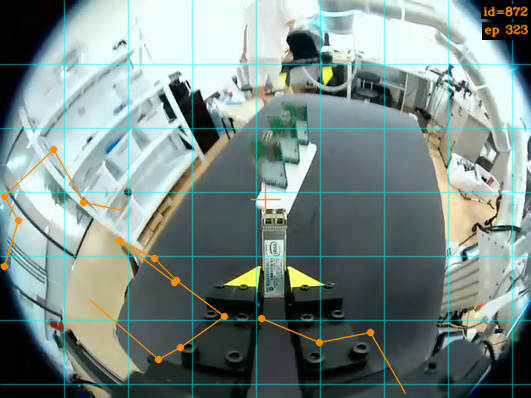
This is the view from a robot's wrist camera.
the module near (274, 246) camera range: 0.099 m
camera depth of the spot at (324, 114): 0.587 m
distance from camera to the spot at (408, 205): 0.320 m
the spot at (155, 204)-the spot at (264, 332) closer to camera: The spot at (264, 332)
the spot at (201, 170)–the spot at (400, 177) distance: 1.759 m
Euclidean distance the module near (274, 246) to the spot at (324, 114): 0.641 m
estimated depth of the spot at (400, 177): 0.366 m
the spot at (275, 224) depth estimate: 0.099 m
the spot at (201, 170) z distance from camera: 1.719 m
